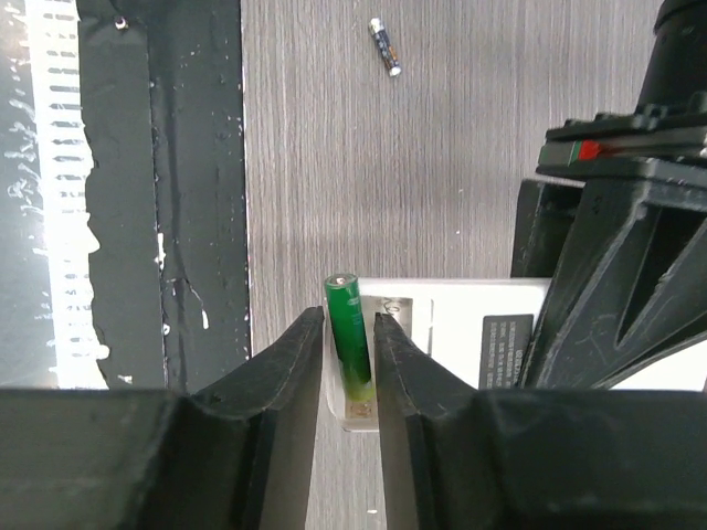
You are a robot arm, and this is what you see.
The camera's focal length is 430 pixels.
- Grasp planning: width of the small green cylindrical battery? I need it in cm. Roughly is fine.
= 1
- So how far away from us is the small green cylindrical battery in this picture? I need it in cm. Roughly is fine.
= 13
